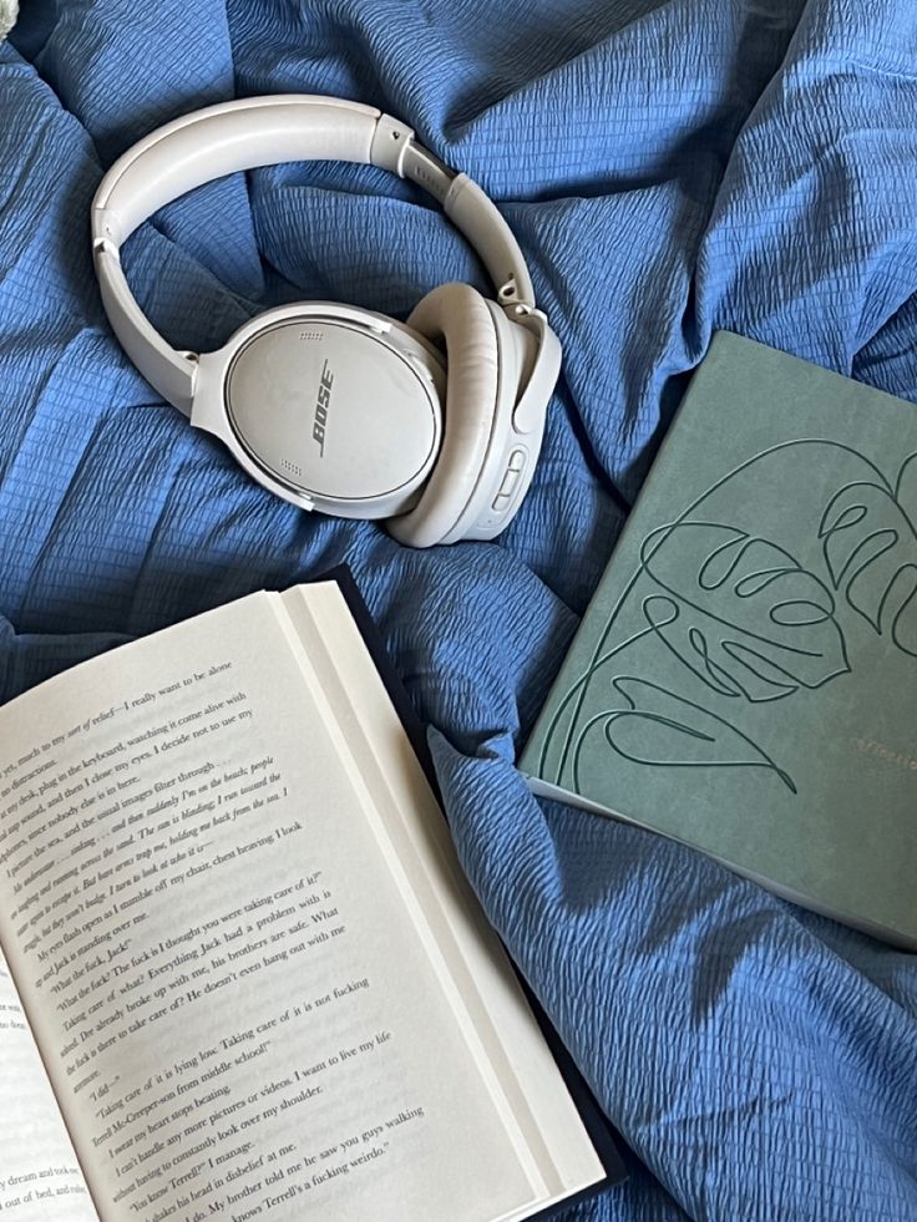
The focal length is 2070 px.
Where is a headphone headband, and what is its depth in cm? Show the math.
Position in the image: (272, 146)
Endpoints: (92, 221), (470, 179)
Apparent size = √((470 − 92)² + (221 − 179)²) = 380 px
Physical size ≈ 13.7 cm
Depth = focal length × physical size ÷ apparent size = 2070 × 13.7 ÷ 380 = 74.6 cm
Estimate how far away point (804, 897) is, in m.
0.675
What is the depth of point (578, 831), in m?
0.691
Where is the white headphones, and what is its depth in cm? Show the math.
Position in the image: (346, 360)
Endpoints: (145, 140), (518, 506)
Apparent size = √((518 − 145)² + (506 − 140)²) = 523 px
Physical size ≈ 17.7 cm
Depth = focal length × physical size ÷ apparent size = 2070 × 17.7 ÷ 523 = 70.1 cm
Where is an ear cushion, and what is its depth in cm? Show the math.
Position in the image: (461, 409)
Endpoints: (439, 541), (469, 284)
Apparent size = √((469 − 439)² + (541 − 284)²) = 259 px
Physical size ≈ 8.6 cm
Depth = focal length × physical size ÷ apparent size = 2070 × 8.6 ÷ 259 = 68.7 cm
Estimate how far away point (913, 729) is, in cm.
68.8
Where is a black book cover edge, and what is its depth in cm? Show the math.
Position in the image: (547, 1028)
Endpoints: (338, 564), (607, 1187)
Apparent size = √((607 − 338)² + (1187 − 564)²) = 679 px
Physical size ≈ 21.5 cm
Depth = focal length × physical size ÷ apparent size = 2070 × 21.5 ÷ 679 = 65.5 cm
